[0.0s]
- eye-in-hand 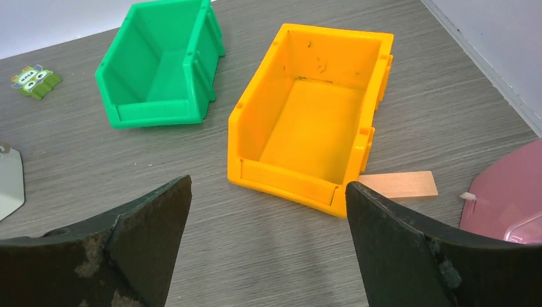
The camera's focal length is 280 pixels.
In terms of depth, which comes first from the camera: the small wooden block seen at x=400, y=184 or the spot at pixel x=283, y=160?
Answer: the small wooden block seen at x=400, y=184
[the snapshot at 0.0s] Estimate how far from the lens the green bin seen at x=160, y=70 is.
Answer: 42.1 centimeters
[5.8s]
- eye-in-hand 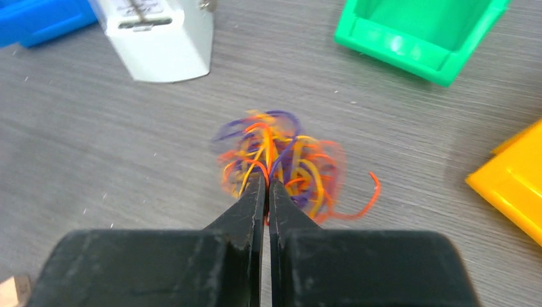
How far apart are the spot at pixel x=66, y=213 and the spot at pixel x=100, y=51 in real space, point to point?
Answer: 20.6 centimeters
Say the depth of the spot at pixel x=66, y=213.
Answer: 27.1 centimeters
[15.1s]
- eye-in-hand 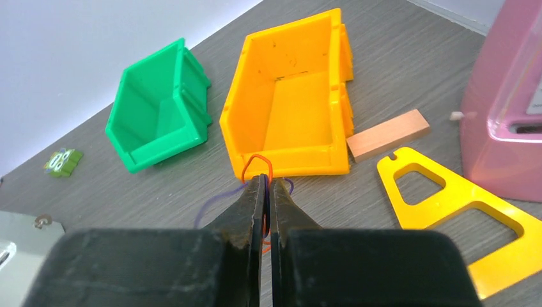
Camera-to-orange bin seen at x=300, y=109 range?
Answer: 35.2 centimeters
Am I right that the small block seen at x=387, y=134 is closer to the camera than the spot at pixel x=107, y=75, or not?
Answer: yes
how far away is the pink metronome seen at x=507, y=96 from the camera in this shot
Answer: 16.8 centimeters
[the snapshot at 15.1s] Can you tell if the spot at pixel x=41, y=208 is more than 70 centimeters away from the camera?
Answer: no
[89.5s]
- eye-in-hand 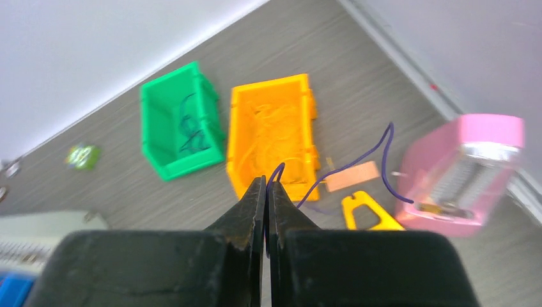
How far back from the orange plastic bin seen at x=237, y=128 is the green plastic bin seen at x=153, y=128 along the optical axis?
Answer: 7.1 centimeters
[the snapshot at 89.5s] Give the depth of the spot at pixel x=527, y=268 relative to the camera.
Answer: 31.6 centimeters
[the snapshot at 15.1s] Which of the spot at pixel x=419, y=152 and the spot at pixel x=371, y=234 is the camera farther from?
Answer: the spot at pixel x=419, y=152
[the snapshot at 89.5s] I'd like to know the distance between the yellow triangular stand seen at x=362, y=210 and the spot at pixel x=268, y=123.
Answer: 20.9 centimeters
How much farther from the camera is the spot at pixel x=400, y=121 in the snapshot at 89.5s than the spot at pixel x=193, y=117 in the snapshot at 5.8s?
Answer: 11.8 centimeters
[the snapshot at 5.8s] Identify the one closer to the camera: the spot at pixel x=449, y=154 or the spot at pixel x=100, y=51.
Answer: the spot at pixel x=449, y=154
